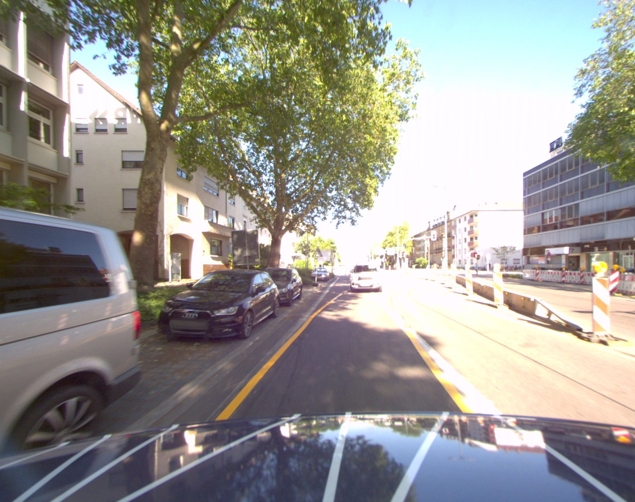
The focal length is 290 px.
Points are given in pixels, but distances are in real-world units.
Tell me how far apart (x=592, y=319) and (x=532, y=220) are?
48989 millimetres

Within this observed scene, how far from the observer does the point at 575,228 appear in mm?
34299

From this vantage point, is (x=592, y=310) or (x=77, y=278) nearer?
(x=77, y=278)

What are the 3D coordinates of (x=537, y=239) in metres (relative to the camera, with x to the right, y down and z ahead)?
(34.65, -1.79, 41.77)

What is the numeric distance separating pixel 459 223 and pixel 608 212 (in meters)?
44.5

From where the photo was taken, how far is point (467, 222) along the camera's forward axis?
69.3 m

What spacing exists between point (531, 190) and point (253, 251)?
1942 inches

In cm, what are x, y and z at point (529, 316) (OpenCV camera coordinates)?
(605, 187, 746)

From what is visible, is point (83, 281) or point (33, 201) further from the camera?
point (33, 201)

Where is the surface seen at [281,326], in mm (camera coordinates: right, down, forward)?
(-972, 2184, 8268)

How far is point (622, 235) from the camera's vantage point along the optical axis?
27761 mm

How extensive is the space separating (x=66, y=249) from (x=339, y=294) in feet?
47.7

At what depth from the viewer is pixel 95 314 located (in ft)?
8.48

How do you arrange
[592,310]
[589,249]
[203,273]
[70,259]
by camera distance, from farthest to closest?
[589,249], [203,273], [592,310], [70,259]

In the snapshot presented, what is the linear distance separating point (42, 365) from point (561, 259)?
51594 mm

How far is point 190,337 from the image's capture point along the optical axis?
5437mm

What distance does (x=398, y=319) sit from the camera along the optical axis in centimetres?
890

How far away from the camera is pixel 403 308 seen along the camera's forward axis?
409 inches

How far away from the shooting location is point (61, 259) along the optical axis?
7.98 feet

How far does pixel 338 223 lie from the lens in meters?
26.0

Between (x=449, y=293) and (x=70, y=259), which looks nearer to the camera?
(x=70, y=259)

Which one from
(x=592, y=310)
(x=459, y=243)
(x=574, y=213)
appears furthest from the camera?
(x=459, y=243)

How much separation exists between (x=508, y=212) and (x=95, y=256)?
7746 cm
